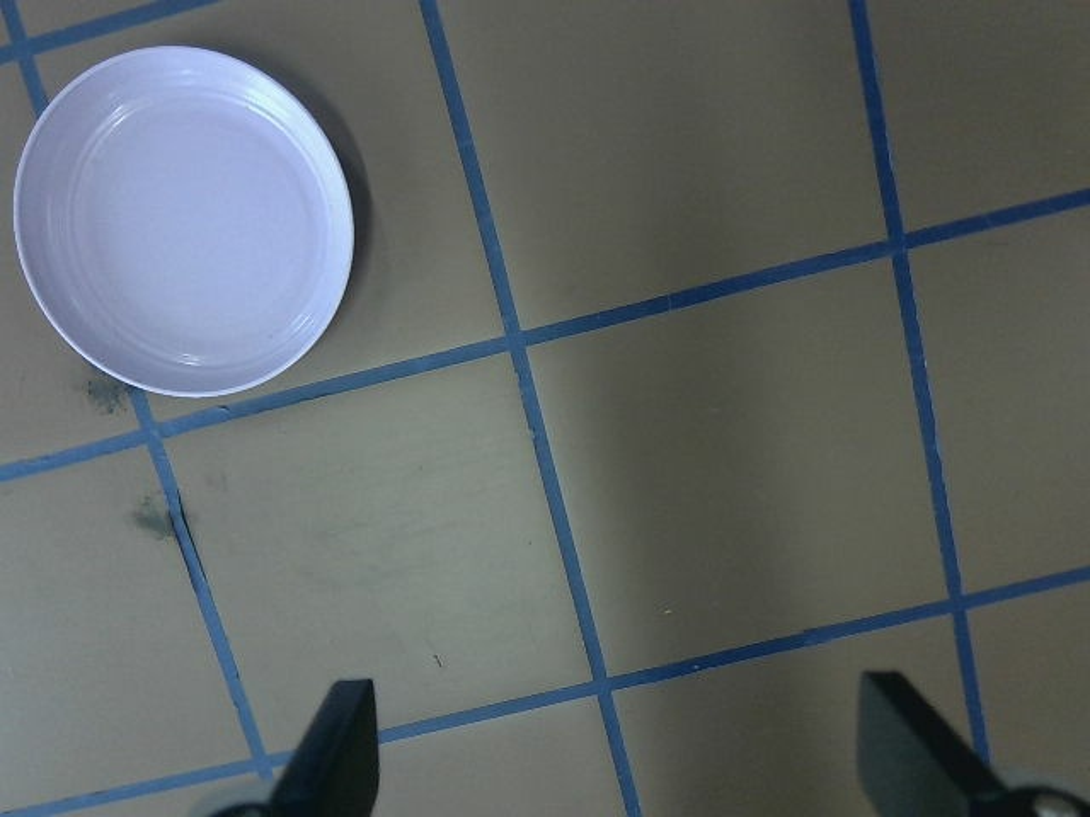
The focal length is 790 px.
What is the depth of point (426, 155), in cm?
47.3
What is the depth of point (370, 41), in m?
0.462
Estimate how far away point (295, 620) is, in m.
0.522
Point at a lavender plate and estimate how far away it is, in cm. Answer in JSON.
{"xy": [183, 218], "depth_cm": 47.5}
